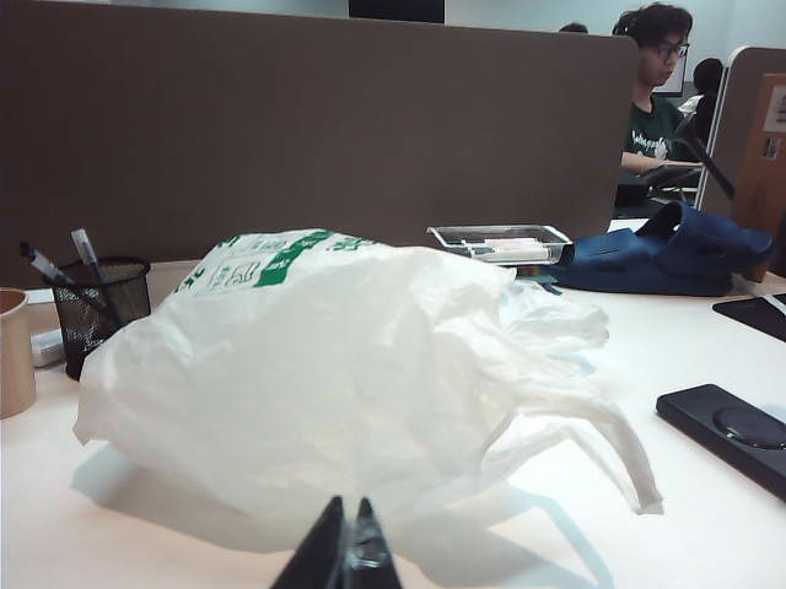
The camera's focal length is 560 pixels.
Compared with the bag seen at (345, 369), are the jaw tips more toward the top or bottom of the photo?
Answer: Bottom.
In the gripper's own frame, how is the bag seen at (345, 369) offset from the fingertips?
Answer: 1.1 inches left / 4.7 inches down / 8.0 inches forward.
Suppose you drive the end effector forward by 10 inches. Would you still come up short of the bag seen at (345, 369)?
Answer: No.
